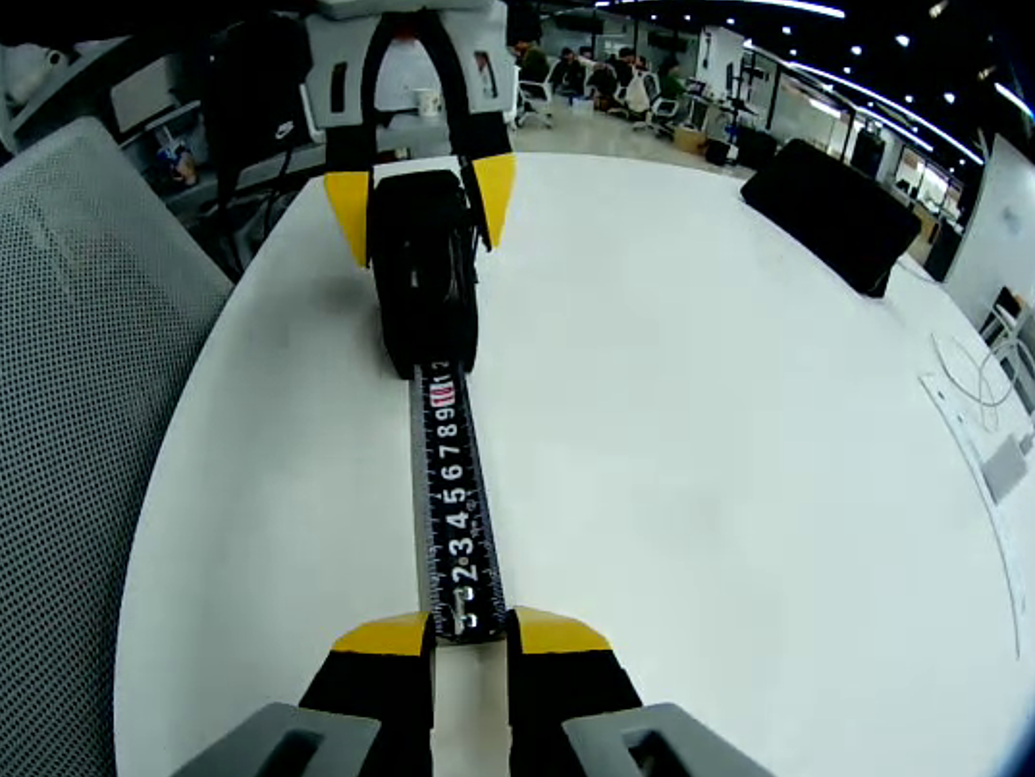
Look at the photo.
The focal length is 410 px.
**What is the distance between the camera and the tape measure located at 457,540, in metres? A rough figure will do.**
0.14

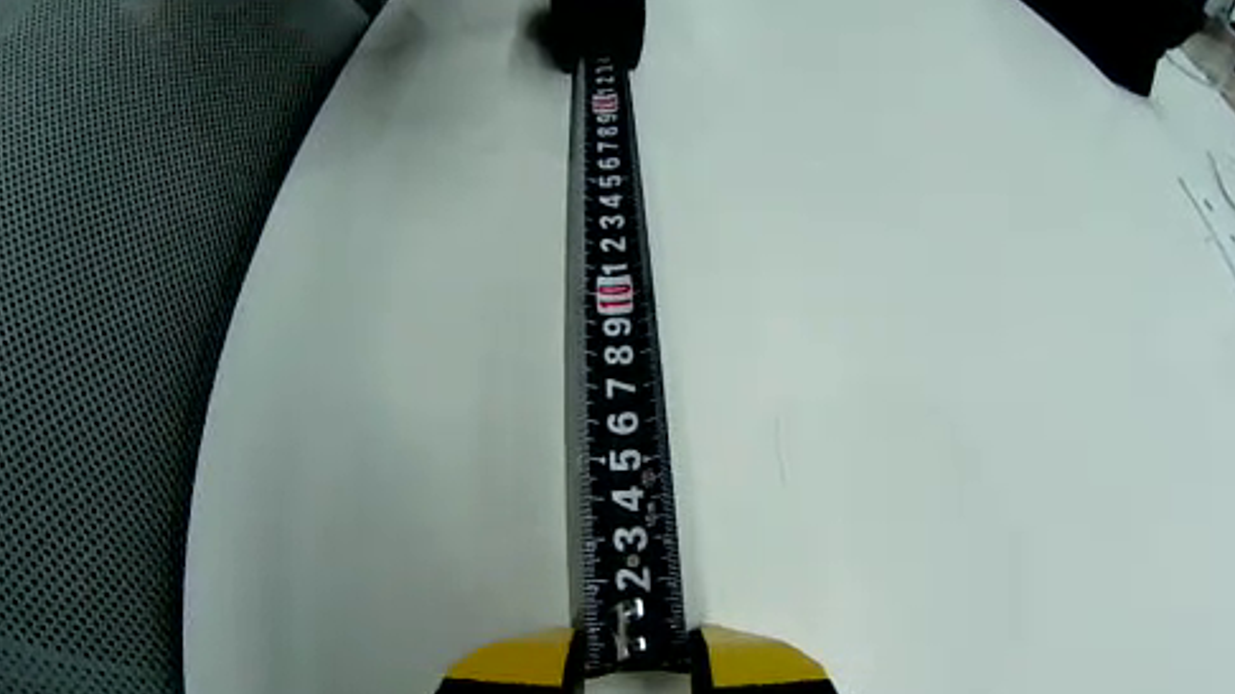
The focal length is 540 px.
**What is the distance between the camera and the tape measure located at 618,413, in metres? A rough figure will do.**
0.14

